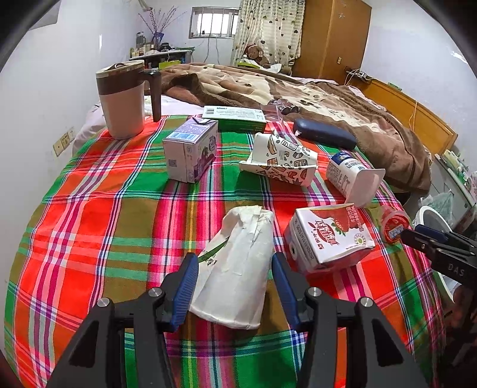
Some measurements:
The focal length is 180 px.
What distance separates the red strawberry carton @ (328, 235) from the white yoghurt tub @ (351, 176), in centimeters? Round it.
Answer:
Approximately 10 cm
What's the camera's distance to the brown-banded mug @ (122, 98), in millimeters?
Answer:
Approximately 206 mm
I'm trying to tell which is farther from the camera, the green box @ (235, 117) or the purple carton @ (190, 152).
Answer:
The green box
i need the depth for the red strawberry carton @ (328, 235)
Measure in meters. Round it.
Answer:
Approximately 0.13 m
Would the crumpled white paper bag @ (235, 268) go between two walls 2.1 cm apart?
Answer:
No
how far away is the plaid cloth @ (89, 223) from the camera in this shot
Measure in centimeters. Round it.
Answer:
Approximately 14 cm
